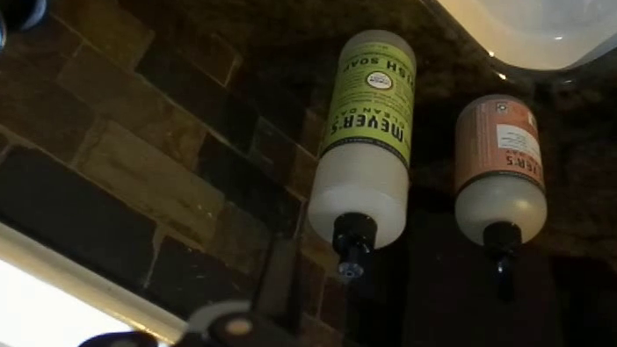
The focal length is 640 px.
> Can you tell how much farther the camera is from point (410, 206) than from point (338, 94)? I need it in cm.
Around 8.6 cm
> Distance of point (480, 191) from camera < 20 cm? Write 1 for yes and 0 for no.
0
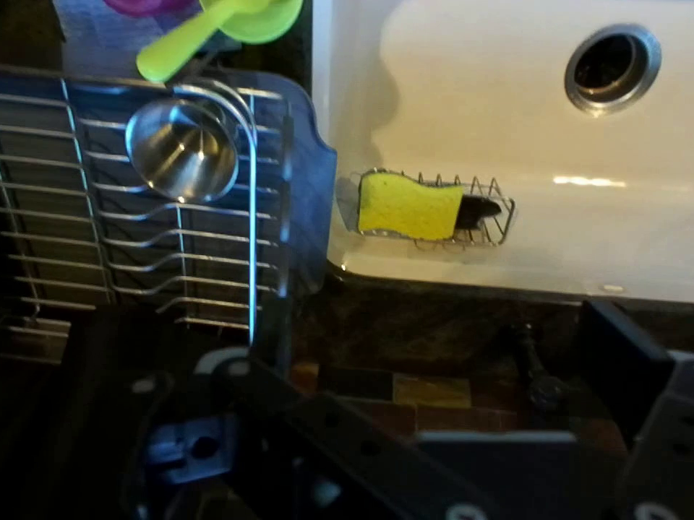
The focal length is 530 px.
> Can you tell how much farther the camera is from point (501, 373) than from point (224, 413)? I need it in cm.
Around 58.3 cm
> Distance of point (606, 191) from camera < 200 cm? Write 1 for yes and 0 for no.
1
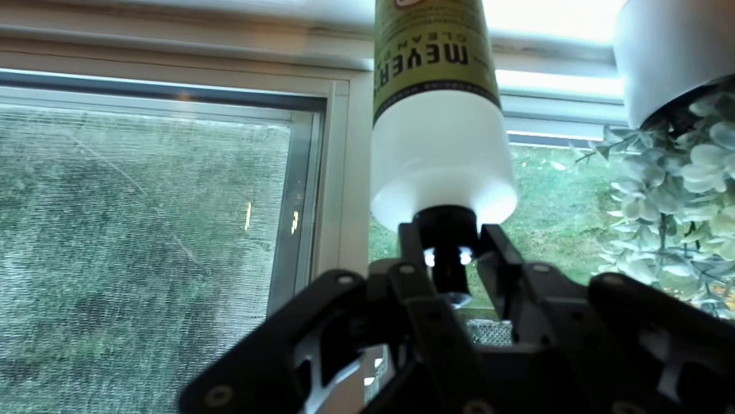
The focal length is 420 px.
> Distance of point (499, 129) from camera < 7.6 cm? Write 1 for yes and 0 for no.
0
